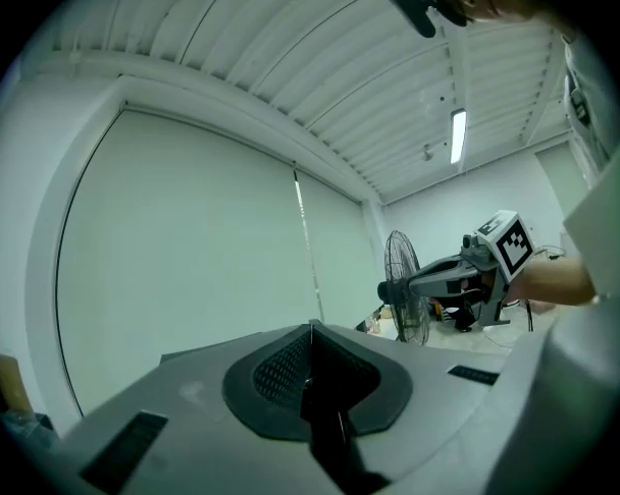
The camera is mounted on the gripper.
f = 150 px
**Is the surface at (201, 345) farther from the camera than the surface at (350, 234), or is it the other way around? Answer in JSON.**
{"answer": "surface at (350, 234)"}

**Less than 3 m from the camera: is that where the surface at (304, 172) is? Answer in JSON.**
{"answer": true}

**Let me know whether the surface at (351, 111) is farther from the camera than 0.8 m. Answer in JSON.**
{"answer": true}

